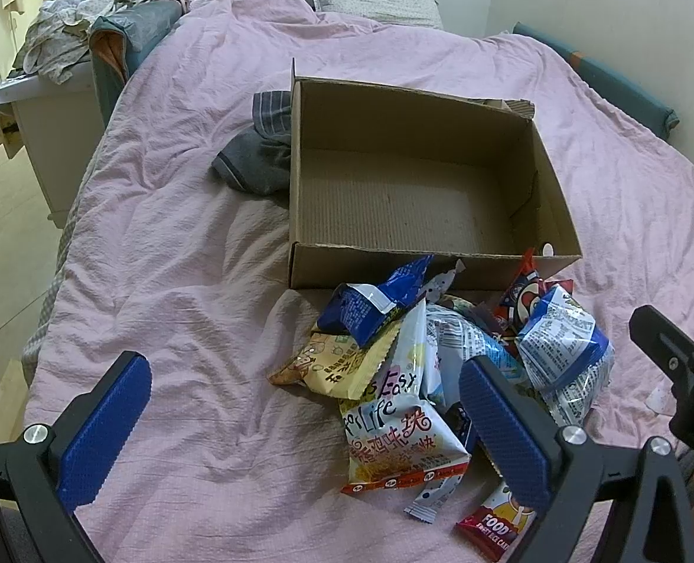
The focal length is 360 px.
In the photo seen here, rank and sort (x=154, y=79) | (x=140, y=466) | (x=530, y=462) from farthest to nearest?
(x=154, y=79)
(x=140, y=466)
(x=530, y=462)

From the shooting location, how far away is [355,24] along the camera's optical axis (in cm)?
98.9

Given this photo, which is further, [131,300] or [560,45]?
[560,45]

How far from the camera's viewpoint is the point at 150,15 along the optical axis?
1.463 ft

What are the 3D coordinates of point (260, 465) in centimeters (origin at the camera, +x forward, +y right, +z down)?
(22.0, -5.5, 12.7)

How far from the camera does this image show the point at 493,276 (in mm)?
323

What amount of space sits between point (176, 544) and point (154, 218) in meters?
0.323

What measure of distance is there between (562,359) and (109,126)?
22.39 inches

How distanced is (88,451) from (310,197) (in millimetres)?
344

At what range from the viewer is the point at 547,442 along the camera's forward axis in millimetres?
69

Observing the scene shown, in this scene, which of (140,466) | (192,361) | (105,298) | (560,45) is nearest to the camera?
(140,466)

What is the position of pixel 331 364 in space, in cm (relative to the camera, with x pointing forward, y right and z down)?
(24.3, -1.0, 5.6)

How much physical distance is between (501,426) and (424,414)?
0.106 metres

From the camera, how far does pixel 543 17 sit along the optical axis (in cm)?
113.8

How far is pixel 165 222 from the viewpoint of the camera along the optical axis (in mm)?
354

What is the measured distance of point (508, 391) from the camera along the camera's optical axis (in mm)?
90

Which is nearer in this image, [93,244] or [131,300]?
[131,300]

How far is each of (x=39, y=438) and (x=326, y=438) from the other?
208 mm

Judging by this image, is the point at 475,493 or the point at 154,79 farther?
the point at 154,79

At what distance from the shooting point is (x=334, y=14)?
991 millimetres

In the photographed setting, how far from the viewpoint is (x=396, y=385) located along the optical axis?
202mm

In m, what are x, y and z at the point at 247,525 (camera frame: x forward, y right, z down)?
(0.186, -0.057, 0.156)

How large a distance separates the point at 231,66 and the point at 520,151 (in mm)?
540
